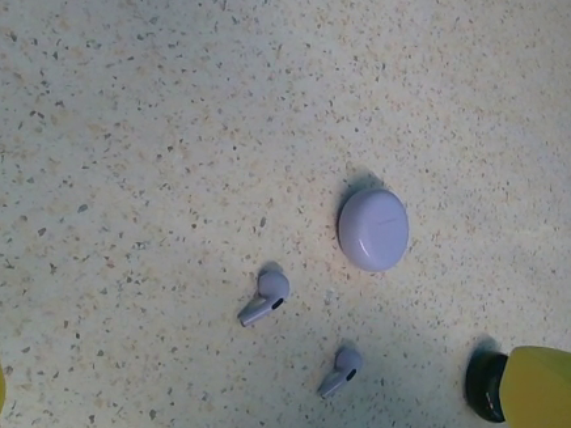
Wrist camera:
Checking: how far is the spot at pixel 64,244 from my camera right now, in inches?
around 8.0 in

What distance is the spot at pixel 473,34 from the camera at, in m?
around 0.406 m

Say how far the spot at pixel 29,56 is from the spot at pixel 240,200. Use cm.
around 11.8 cm

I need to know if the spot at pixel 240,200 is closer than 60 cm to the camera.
yes

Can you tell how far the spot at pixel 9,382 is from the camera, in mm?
around 189 mm

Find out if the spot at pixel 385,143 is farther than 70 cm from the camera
no

